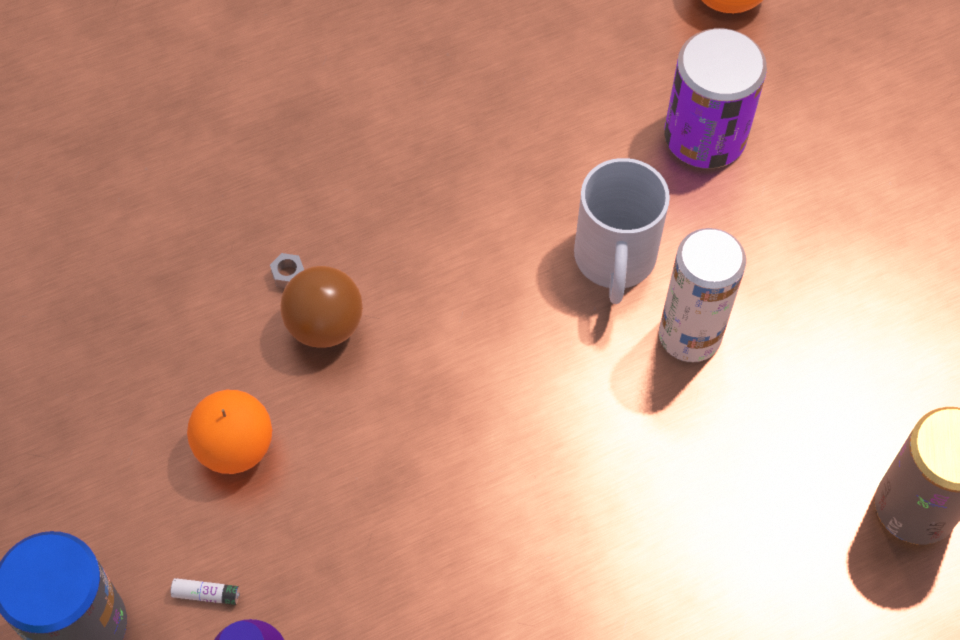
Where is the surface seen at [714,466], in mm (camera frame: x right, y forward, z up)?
(187, 1268, -117)

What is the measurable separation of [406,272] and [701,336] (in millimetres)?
258

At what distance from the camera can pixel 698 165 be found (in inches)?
54.81

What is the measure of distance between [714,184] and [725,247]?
0.196 metres

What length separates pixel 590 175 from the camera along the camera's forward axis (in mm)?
1287

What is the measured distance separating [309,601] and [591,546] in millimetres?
222

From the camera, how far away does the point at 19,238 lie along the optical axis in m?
1.360

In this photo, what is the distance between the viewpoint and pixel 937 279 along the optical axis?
1350mm

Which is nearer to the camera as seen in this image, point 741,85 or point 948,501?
point 948,501

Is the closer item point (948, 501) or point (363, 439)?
point (948, 501)

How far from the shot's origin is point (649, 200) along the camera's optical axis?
1.325 meters

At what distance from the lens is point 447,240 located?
1363 mm

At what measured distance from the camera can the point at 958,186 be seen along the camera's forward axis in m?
1.393

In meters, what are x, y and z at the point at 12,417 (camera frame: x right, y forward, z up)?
(-0.377, 1.283, -0.079)

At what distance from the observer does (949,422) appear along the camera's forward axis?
3.787 feet

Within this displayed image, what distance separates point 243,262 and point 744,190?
439 mm

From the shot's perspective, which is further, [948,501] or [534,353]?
[534,353]
